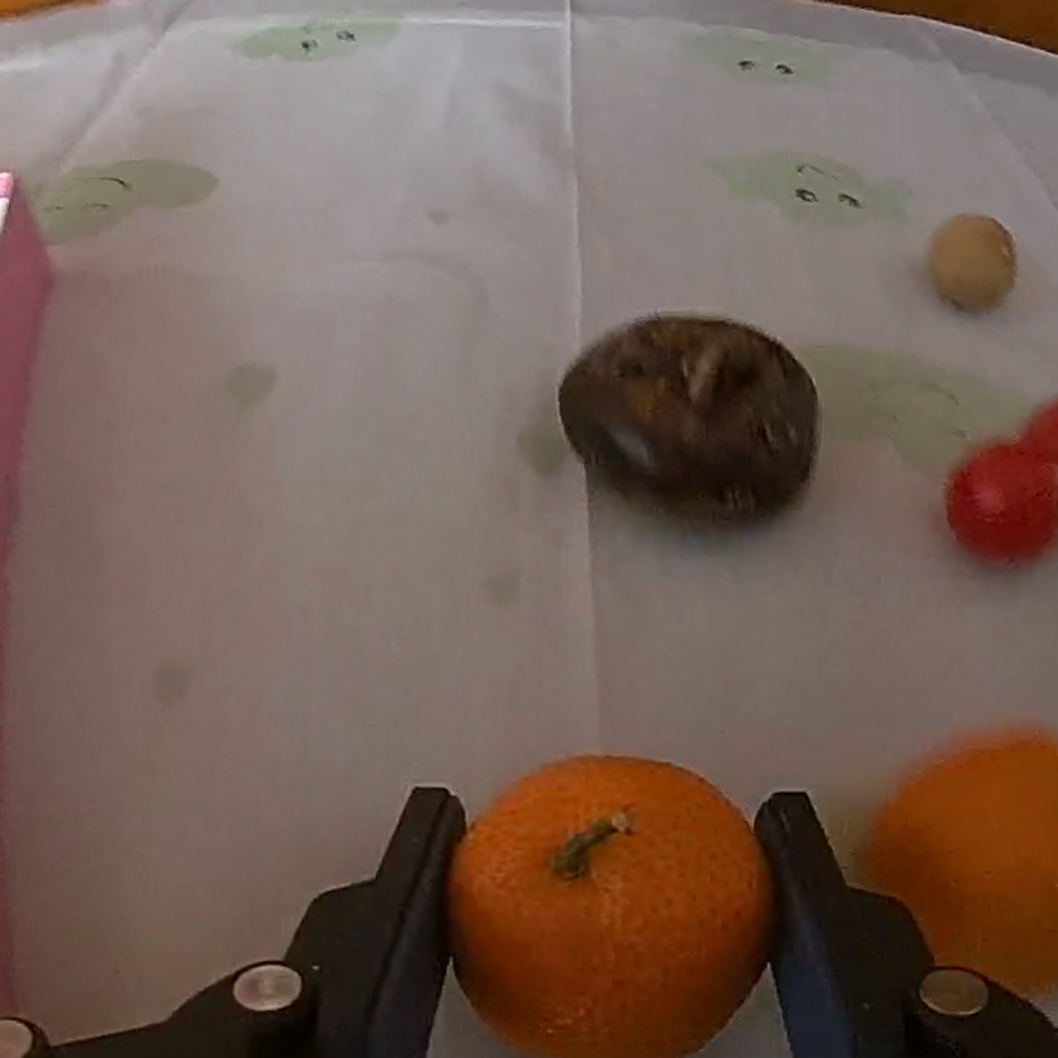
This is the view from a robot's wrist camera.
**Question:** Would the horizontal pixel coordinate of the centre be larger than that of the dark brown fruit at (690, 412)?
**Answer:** No

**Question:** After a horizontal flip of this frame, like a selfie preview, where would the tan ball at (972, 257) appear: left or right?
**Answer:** Left

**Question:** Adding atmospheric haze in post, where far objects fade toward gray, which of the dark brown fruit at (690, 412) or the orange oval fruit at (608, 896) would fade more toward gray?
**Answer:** The dark brown fruit

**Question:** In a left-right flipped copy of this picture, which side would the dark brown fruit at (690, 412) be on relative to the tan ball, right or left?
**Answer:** Right

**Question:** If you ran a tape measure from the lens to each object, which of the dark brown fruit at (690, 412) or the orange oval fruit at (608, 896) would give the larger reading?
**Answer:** The dark brown fruit

